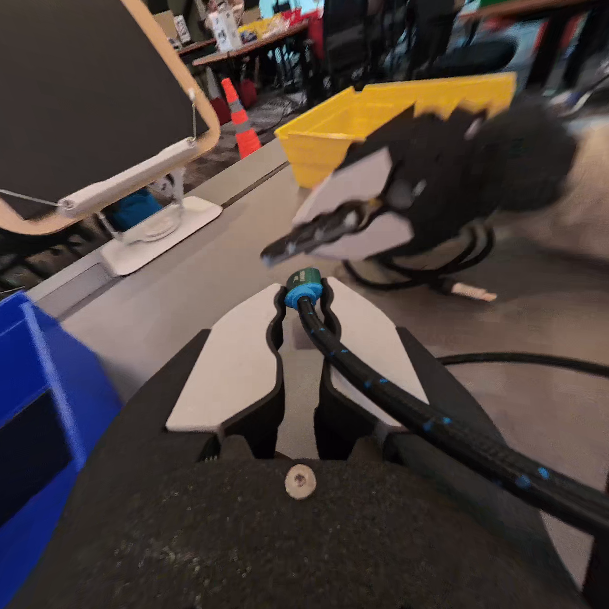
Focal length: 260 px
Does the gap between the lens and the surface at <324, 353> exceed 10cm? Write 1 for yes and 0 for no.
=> 0
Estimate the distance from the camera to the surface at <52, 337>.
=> roughly 24.3cm
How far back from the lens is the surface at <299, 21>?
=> roughly 252.1cm
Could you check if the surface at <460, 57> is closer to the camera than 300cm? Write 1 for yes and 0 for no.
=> 1
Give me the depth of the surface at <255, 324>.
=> roughly 9.6cm
